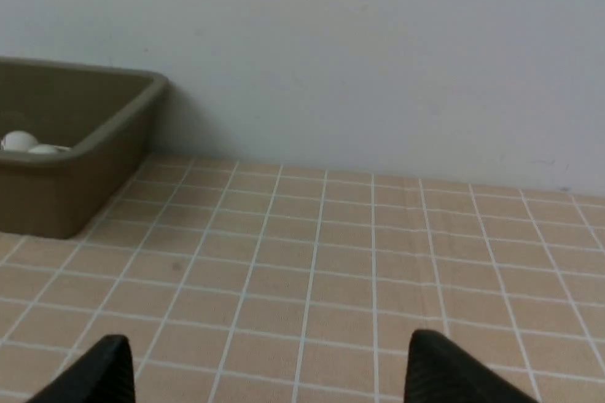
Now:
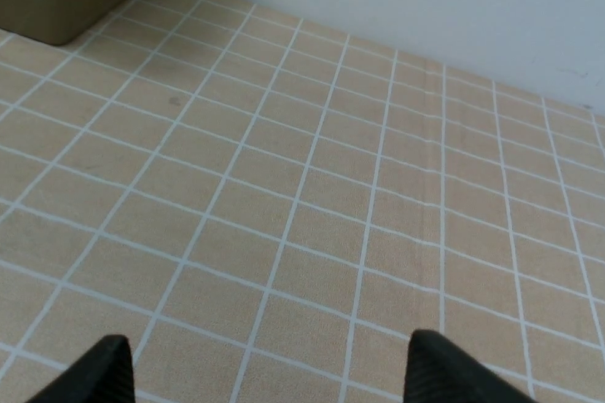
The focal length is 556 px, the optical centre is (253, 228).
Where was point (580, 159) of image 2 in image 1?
[569, 242]
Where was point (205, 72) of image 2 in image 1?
[201, 233]
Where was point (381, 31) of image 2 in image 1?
[355, 161]
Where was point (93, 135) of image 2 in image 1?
[106, 315]
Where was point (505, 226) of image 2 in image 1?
[509, 325]
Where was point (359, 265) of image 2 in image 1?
[373, 394]
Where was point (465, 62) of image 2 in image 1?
[439, 173]
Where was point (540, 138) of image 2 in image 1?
[525, 229]
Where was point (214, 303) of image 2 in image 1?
out of view
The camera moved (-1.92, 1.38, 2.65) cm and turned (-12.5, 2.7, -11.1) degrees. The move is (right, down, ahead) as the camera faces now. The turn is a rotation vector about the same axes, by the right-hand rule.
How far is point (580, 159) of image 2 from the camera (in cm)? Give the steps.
Same point in image 1: (569, 242)
Lens distortion: small
Without the rotation = (569, 242) rotated by (12.5, -2.7, 11.1) degrees = (540, 179)
Shift in x = 540 - 580 = -40 px
Pixels from centre = 540 - 253 = 287 px
Depth = (focal length * move right - pixels from centre * move ahead) / shift = (556 * (-1.92) - 287 * 2.65) / (-40) = (-1067.52 - 760.55) / (-40) = -1828.07 / (-40) = 45.7 cm
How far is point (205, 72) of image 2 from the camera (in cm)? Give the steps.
Same point in image 1: (201, 233)
Lens distortion: small
Without the rotation = (201, 233) rotated by (12.5, -2.7, 11.1) degrees = (185, 97)
Shift in y = 97 - 72 = 25 px
Pixels from centre = 97 - 228 = -131 px
Depth = (focal length * move down - pixels from centre * move ahead) / shift = (556 * 1.38 - (-131) * 2.65) / 25 = (767.28 - (-347.15)) / 25 = 1114.43 / 25 = 44.6 cm
